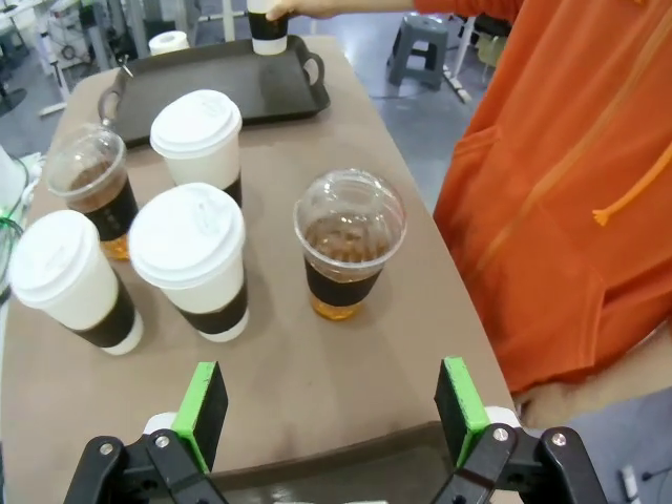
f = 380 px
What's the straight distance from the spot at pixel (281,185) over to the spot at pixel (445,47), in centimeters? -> 204.9
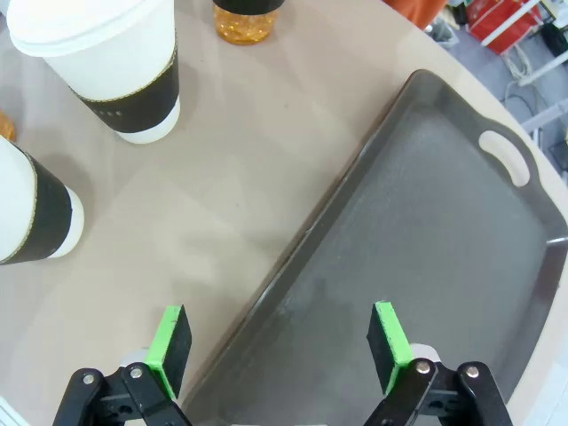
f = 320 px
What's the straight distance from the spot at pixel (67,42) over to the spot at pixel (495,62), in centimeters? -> 223.0
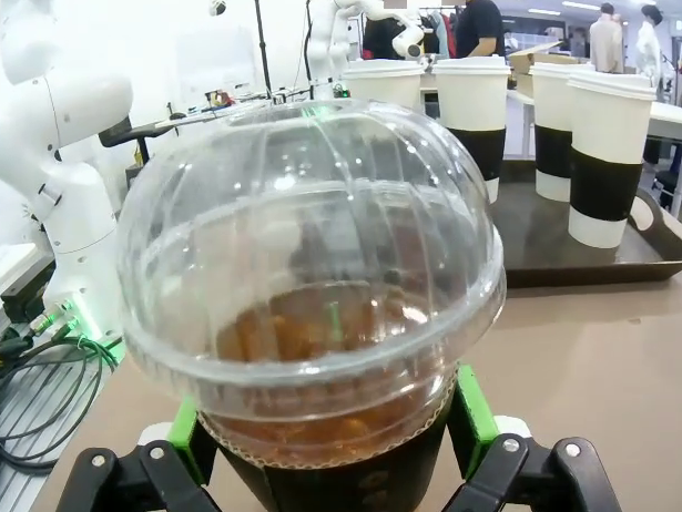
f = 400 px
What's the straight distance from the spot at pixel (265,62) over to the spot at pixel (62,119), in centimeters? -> 199.4
